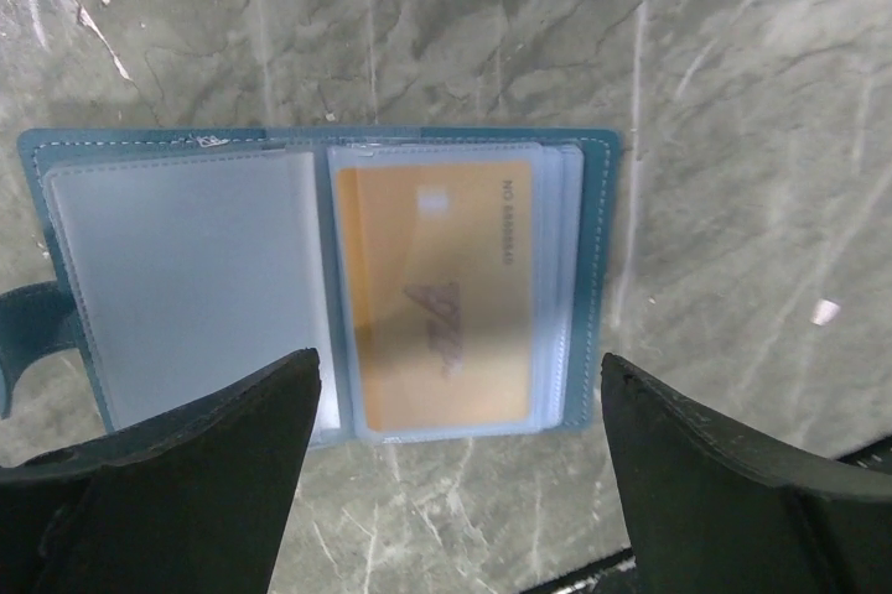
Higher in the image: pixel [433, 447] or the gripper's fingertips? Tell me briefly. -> In the image, the gripper's fingertips appear higher than pixel [433, 447].
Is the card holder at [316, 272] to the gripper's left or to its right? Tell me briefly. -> Easy: left.
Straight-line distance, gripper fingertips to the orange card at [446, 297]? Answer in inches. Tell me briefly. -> Roughly 0.9 inches.
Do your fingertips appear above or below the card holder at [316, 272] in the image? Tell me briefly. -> The fingertips appear below the card holder at [316, 272] in the image.
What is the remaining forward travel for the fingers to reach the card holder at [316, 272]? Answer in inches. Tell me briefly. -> Roughly 0.9 inches.
